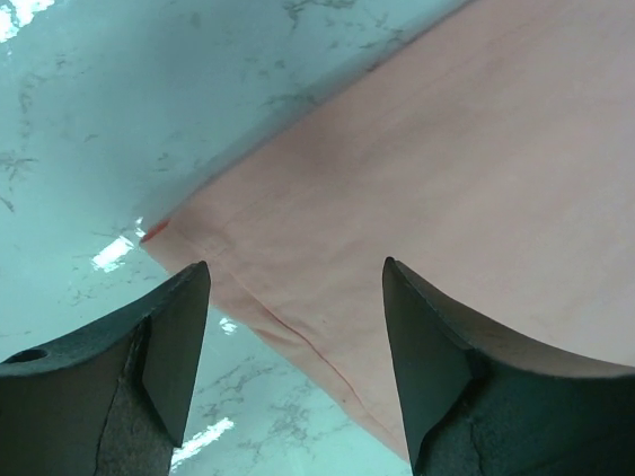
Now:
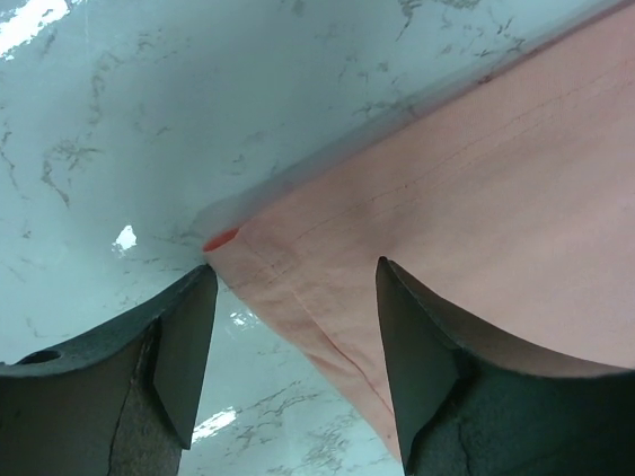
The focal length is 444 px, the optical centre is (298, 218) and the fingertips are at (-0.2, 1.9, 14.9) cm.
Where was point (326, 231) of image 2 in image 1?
[253, 213]
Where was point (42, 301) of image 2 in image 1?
[0, 302]
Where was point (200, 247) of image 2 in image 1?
[138, 239]
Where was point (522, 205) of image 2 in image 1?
[428, 175]
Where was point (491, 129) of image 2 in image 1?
[386, 109]
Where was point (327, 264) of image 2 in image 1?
[259, 244]
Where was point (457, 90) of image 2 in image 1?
[349, 78]
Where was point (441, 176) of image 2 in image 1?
[349, 155]
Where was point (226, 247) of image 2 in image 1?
[160, 236]
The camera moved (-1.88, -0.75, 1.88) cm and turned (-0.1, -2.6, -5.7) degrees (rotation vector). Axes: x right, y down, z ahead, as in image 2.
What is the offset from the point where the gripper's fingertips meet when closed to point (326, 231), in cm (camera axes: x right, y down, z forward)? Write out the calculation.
Match in image 1: (253, 213)
Lens distortion: small
With the camera's turn undone = (253, 213) rotated by (0.1, 2.6, 5.7) degrees = (274, 209)
Disparity in x = 274 − 326 = -52 px
Pixels from centre = 274 − 298 = -24 px
Depth = (focal length × move right − pixels from centre × move ahead) ÷ disparity = (444 × (-1.88) − (-24) × 1.88) ÷ (-52) = (-834.72 − (-45.12)) ÷ (-52) = -789.6 ÷ (-52) = 15.2 cm
Right of the camera = (x − centre x) × depth ÷ focal length = (326 − 298) × 15.2 ÷ 444 = 1.0 cm
Down from the camera = (y − centre y) × depth ÷ focal length = (231 − 218) × 15.2 ÷ 444 = 0.4 cm
From the fingertips = (right, down, depth) − fingertips = (1.0, 0.4, 15.2) − (-0.2, 1.9, 14.9) = (1.2, -1.5, 0.3) cm
Between the fingers? maybe
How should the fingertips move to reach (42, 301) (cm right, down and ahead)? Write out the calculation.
Match in image 1: (0, 302)
Lens distortion: small
With the camera's turn undone = (0, 302) rotated by (0.1, 2.6, 5.7) degrees = (22, 271)
Disparity in y = 271 − 301 = -30 px
Pixels from centre = 271 − 218 = 53 px
Depth = (focal length × move down − pixels from centre × move ahead) ÷ disparity = (444 × (-0.75) − 53 × 1.88) ÷ (-30) = (-333 − 99.64) ÷ (-30) = -432.64 ÷ (-30) = 14.4 cm
Right of the camera = (x − centre x) × depth ÷ focal length = (42 − 298) × 14.4 ÷ 444 = -8.3 cm
Down from the camera = (y − centre y) × depth ÷ focal length = (301 − 218) × 14.4 ÷ 444 = 2.7 cm
From the fingertips = (right, down, depth) − fingertips = (-8.3, 2.7, 14.4) − (-0.2, 1.9, 14.9) = (-8.1, 0.8, -0.5) cm
Between the fingers? no
